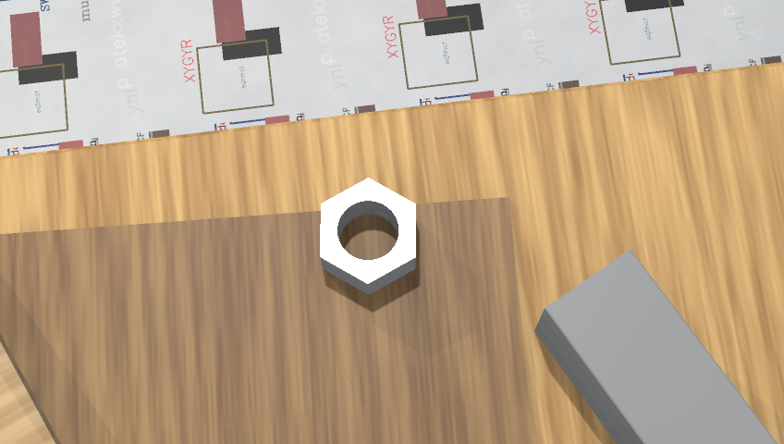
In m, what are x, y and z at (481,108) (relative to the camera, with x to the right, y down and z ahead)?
(0.032, -0.041, 0.525)

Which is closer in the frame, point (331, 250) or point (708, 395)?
point (708, 395)

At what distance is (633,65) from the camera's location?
120.7 cm

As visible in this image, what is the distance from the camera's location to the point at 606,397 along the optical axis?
0.465 meters

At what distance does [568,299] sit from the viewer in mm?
468

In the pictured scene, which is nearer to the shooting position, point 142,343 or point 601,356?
point 601,356

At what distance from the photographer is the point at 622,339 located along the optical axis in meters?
0.464

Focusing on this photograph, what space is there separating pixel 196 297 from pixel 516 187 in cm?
11.8

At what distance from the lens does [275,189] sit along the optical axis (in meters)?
0.517

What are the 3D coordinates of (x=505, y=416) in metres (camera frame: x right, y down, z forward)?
(0.038, 0.065, 0.493)

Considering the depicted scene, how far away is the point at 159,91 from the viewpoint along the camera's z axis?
1.202 meters

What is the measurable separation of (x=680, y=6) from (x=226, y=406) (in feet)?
2.693

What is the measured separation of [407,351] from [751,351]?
11.8cm

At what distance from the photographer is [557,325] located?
0.466 metres

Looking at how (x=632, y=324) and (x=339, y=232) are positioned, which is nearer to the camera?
(x=632, y=324)

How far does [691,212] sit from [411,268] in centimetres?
10.1

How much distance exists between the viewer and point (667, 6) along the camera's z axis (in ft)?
4.005
